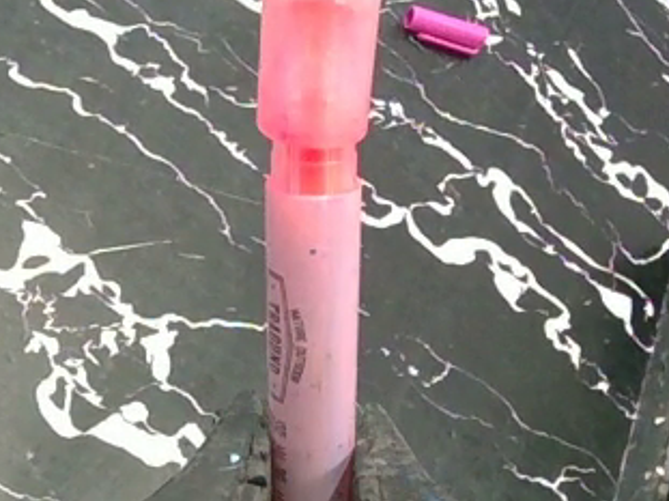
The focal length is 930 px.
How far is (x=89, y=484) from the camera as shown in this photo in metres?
0.281

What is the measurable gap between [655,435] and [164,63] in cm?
26.0

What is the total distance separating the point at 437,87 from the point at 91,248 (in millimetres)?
190

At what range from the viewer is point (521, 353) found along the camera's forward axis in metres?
0.387

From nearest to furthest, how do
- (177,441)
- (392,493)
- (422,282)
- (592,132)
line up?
(392,493) → (177,441) → (422,282) → (592,132)

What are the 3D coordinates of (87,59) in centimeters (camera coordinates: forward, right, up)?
(35.1, -9.2, 7.1)

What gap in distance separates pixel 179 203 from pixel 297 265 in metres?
0.241

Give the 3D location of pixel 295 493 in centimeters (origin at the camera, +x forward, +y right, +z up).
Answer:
(11.4, -0.5, -3.0)

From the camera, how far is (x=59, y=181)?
1.058 ft

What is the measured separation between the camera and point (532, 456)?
0.366 meters

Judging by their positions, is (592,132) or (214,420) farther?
(592,132)

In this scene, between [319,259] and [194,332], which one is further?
[194,332]

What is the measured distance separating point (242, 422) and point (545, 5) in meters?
0.424

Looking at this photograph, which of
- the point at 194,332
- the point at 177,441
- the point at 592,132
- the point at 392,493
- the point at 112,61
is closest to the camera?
the point at 392,493

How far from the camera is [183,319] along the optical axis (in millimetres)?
321

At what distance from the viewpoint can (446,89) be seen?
0.437 metres

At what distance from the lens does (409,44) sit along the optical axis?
438mm

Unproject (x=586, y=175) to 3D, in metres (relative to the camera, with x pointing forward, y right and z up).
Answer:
(0.457, 0.123, 0.036)

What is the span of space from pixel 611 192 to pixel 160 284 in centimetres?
24.3

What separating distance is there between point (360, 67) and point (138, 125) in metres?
0.259

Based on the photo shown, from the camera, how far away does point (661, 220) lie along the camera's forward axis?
469 mm

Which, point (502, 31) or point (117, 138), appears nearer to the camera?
point (117, 138)

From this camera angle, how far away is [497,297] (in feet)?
1.295
